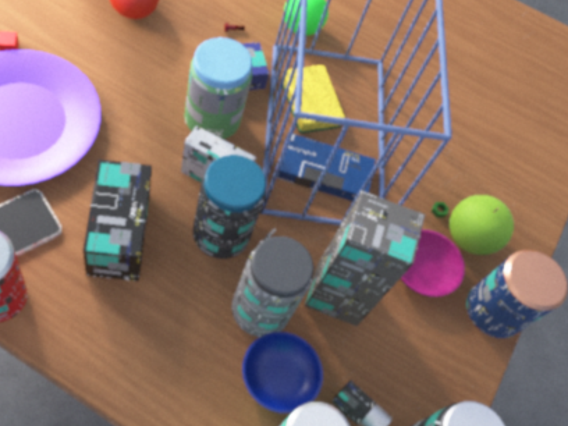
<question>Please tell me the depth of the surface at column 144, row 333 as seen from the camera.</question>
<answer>roughly 812 millimeters</answer>
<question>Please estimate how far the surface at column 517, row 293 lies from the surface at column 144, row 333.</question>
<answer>roughly 426 millimeters</answer>
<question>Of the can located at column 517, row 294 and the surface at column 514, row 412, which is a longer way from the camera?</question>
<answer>the surface at column 514, row 412</answer>
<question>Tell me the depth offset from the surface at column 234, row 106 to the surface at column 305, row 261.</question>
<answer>roughly -153 millimeters</answer>
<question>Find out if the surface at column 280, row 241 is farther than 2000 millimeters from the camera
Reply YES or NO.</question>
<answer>NO</answer>
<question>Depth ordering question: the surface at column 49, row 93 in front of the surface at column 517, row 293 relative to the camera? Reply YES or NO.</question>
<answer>NO</answer>
